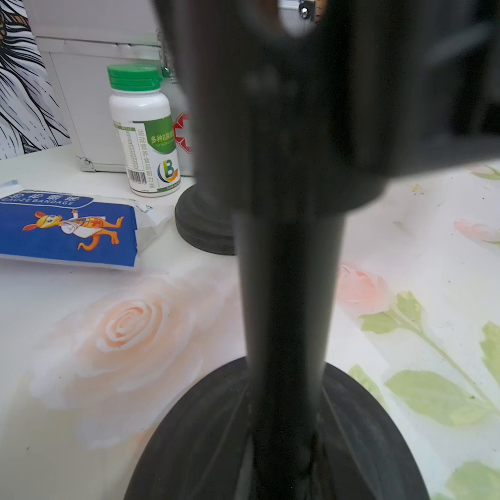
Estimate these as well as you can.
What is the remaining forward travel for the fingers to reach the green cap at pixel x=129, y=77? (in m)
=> 0.212 m
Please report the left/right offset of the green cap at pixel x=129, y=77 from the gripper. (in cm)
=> 13.4 cm left
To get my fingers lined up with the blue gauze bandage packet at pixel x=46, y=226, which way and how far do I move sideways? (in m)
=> 0.160 m left
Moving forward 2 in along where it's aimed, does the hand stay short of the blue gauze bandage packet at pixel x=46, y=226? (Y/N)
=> Y
